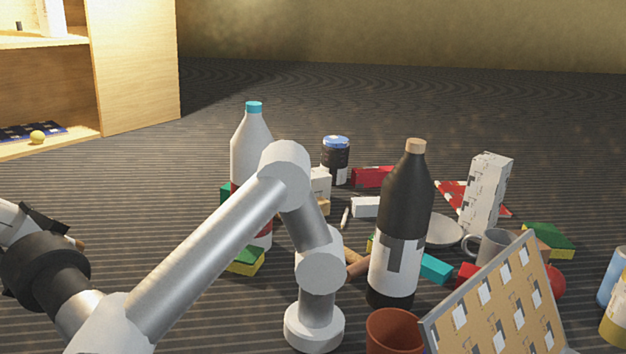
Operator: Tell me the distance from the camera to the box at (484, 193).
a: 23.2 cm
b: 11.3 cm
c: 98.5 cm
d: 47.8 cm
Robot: c
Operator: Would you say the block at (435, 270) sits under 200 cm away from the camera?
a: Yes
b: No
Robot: a
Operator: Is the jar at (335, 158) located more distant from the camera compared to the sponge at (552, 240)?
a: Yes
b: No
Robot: a
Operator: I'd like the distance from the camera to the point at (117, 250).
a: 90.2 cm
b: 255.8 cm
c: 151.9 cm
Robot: a
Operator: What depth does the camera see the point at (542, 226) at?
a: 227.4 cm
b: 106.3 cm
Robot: b
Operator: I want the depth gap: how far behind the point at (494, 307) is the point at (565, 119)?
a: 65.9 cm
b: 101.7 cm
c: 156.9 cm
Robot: c
